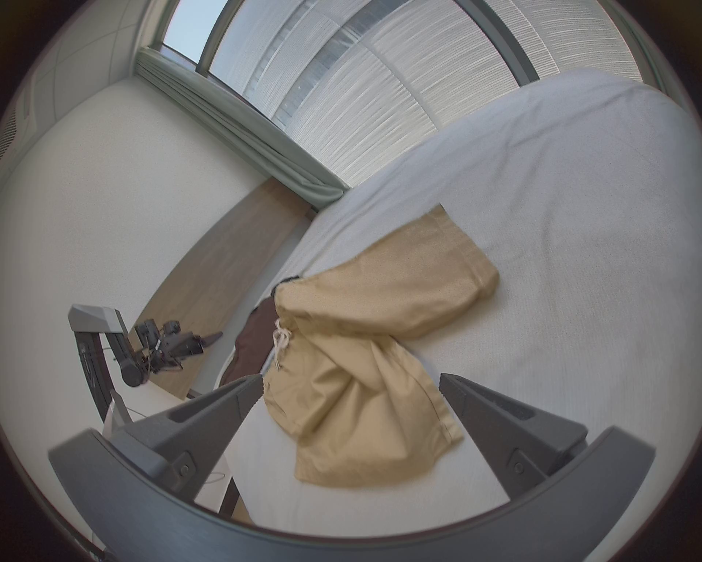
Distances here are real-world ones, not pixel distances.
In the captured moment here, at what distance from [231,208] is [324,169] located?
2.109 ft

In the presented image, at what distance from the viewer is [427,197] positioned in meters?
0.391

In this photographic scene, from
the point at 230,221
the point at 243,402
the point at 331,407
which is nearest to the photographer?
the point at 243,402

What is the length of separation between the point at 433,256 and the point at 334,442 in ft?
0.892

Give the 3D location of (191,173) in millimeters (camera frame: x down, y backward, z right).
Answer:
(-699, -899, -1031)

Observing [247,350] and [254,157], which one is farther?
[254,157]

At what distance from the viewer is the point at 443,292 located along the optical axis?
19.4 centimetres

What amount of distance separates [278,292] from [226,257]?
0.718 m

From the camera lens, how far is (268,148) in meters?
1.046

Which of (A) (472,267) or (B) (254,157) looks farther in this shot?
(B) (254,157)

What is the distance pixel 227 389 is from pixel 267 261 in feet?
3.724

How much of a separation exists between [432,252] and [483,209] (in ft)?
0.355

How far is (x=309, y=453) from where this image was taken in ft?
0.608

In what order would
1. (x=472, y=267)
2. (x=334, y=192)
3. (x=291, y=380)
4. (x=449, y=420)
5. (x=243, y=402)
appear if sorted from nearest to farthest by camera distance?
(x=243, y=402) → (x=449, y=420) → (x=472, y=267) → (x=291, y=380) → (x=334, y=192)

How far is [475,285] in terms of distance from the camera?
169mm

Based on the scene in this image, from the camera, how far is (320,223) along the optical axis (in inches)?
42.46

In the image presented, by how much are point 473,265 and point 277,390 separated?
0.383 meters

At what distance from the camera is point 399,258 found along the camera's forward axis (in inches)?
12.76

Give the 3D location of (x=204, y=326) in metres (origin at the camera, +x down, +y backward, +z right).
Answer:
(0.223, -0.778, -0.721)

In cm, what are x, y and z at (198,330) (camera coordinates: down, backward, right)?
(24.0, -75.5, -74.1)

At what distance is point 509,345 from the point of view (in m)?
0.128

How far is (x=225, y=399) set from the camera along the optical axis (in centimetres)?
5.9

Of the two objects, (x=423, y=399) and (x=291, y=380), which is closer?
(x=423, y=399)
